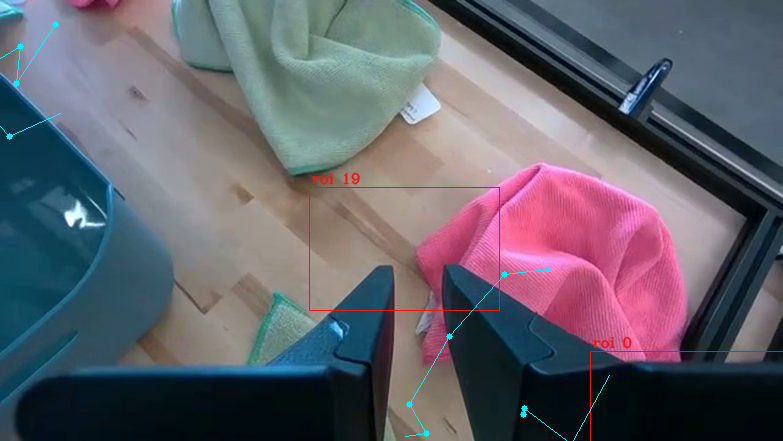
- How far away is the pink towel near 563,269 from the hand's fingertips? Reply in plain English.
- The pink towel near 563,269 sits 7.6 inches from the gripper's fingertips.
